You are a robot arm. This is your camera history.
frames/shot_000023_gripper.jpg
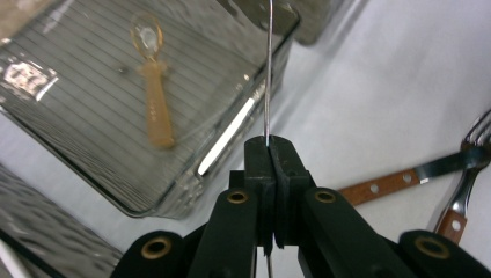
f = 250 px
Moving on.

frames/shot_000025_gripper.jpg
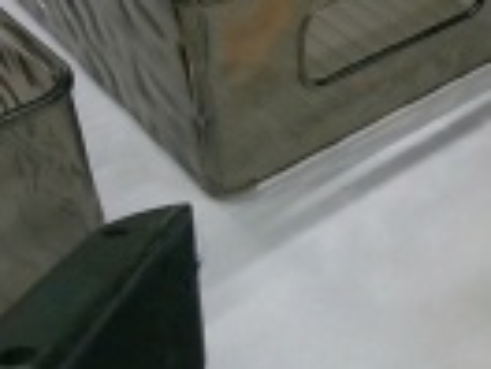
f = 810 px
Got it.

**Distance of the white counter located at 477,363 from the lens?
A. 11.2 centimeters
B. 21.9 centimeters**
B

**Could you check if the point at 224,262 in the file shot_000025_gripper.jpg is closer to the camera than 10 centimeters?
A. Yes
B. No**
B

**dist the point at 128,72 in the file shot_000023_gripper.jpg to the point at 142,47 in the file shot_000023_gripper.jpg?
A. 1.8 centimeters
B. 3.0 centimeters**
B

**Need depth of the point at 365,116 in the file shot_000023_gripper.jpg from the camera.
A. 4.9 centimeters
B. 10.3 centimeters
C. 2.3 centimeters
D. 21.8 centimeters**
D

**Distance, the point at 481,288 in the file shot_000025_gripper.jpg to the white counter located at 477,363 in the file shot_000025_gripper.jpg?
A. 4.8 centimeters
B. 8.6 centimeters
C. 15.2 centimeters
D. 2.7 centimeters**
D

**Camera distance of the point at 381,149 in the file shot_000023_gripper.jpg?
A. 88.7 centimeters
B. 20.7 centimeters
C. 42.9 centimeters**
B

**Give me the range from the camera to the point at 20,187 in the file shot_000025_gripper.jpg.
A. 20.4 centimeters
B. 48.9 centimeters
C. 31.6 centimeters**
A

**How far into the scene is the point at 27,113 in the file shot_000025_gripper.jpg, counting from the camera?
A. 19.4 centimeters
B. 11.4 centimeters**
A

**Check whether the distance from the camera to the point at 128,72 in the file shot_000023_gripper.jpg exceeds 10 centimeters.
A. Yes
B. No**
A

